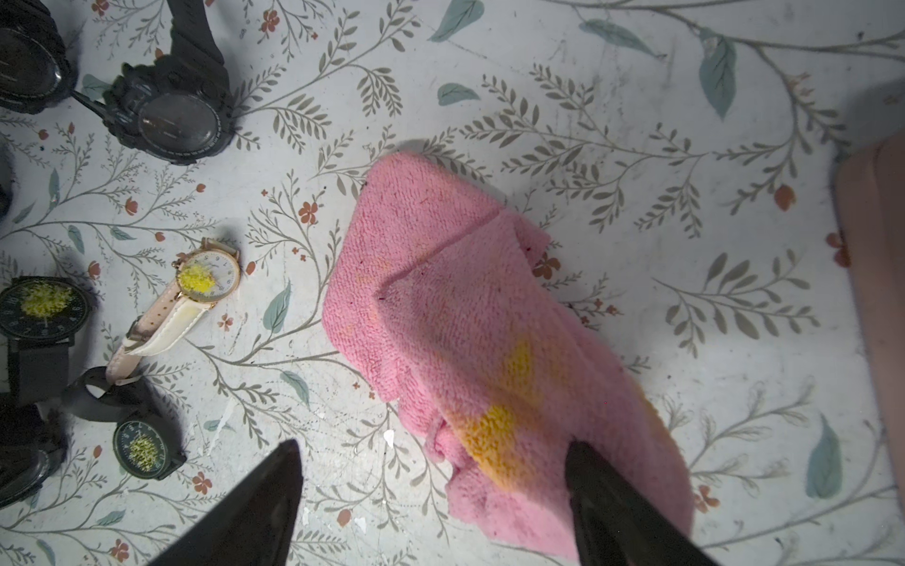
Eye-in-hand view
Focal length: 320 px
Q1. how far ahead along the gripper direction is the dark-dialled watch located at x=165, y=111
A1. 124 mm.

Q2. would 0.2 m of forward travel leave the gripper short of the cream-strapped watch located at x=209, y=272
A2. No.

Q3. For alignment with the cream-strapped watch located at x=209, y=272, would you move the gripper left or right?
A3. Left.

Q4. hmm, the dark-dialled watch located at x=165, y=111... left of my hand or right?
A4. Left.

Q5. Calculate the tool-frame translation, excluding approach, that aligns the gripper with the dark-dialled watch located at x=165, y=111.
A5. Left by 147 mm and up by 87 mm.

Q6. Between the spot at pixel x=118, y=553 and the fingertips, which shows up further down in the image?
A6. The spot at pixel x=118, y=553.

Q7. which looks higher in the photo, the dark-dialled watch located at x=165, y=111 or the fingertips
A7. The dark-dialled watch located at x=165, y=111.

